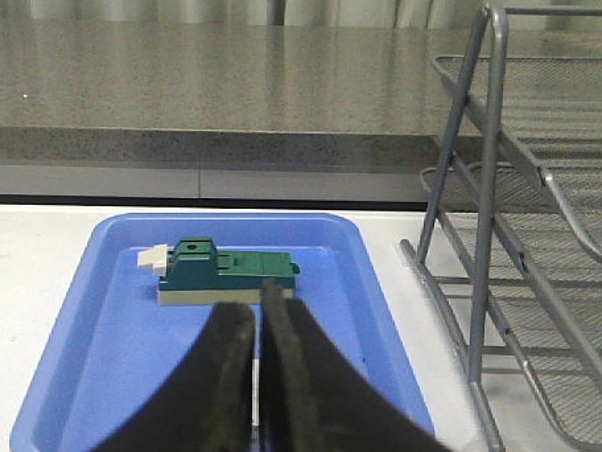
Is the camera closer to the surface at (449, 419) than to the surface at (206, 424)? Reply YES or NO. Answer: NO
distance camera the surface at (486, 290)
Reply in plain English. Answer: It's roughly 46.2 cm from the lens.
I'm trying to tell which is farther from the camera, the surface at (541, 82) or the surface at (328, 167). Reply in plain English. Answer: The surface at (328, 167) is farther.
How far would I have to move to get from the surface at (357, 250) to the surface at (328, 167) in a straight line? Reply in plain English. Answer: Straight line: 14.6 cm.
In the actual world, the surface at (449, 419) is how far from the surface at (486, 290)? Reply in plain English. Answer: I get 9.5 cm.
